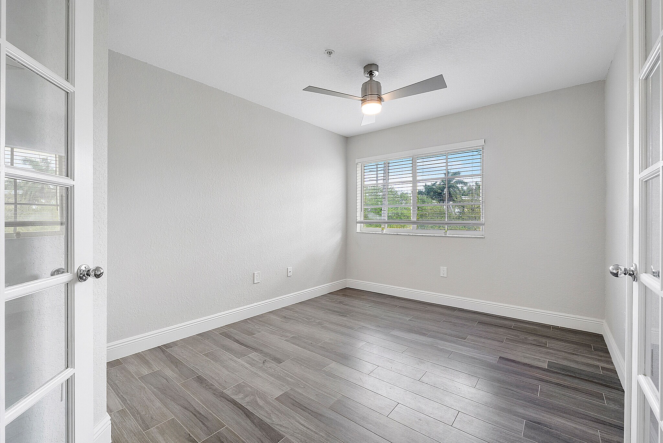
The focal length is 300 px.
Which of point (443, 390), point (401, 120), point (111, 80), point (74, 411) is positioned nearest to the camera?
point (74, 411)

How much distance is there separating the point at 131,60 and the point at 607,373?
4243 mm

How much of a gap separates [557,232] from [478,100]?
160 centimetres

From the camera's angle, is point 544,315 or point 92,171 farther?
point 544,315

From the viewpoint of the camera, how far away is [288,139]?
12.5 feet

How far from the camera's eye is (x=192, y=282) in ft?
9.29

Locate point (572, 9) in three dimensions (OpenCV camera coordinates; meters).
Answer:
(1.50, -1.32, 1.89)

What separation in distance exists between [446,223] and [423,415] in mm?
2525

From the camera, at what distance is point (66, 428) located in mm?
1075

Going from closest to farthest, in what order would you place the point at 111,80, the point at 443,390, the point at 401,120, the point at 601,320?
the point at 443,390 → the point at 111,80 → the point at 601,320 → the point at 401,120

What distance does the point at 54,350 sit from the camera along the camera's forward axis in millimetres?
1038

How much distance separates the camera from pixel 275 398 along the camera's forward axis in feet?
6.01

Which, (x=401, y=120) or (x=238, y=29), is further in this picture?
(x=401, y=120)

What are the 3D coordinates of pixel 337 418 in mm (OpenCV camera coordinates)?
(33, 1077, 1654)

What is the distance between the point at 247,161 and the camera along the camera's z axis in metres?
3.32

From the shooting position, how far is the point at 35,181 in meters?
0.94

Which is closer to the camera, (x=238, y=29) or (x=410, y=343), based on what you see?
(x=238, y=29)

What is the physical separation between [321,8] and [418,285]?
3.26 metres

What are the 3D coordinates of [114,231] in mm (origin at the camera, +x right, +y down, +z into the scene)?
(-1669, 77, 2324)

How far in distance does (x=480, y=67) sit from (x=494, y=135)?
107 centimetres

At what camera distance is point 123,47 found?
2.27m

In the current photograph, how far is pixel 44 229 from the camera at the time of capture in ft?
3.30

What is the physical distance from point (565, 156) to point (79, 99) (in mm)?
3771
